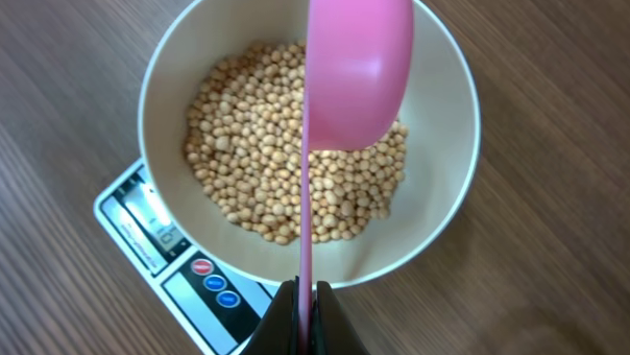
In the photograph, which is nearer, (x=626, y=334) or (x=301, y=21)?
(x=301, y=21)

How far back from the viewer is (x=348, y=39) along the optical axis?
0.346ft

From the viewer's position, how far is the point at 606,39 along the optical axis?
295 millimetres

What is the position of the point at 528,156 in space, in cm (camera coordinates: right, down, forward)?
(17.2, -1.7, 27.6)

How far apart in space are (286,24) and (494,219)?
0.21 metres

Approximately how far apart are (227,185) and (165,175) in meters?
0.04

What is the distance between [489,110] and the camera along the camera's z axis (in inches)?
11.04

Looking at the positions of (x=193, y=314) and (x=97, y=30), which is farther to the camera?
(x=97, y=30)

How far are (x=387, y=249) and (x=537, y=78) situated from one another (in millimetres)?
223

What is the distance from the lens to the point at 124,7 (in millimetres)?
280

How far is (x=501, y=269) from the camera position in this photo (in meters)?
0.26

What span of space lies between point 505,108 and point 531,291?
5.74 inches

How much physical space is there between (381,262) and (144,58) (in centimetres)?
24.7

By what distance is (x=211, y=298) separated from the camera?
0.755 ft

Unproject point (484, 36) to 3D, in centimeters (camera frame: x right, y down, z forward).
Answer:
(14.5, -12.1, 29.1)

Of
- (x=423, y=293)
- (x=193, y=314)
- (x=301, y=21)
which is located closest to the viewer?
(x=301, y=21)

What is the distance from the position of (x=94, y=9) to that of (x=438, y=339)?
0.38 metres

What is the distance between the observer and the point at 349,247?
0.645 ft

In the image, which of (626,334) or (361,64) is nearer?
(361,64)

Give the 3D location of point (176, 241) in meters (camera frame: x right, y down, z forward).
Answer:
(-0.097, 0.045, 0.234)

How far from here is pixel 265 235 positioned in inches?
7.93

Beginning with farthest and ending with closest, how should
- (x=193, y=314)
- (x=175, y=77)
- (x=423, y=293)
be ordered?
(x=423, y=293)
(x=193, y=314)
(x=175, y=77)

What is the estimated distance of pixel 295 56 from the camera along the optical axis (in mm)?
221
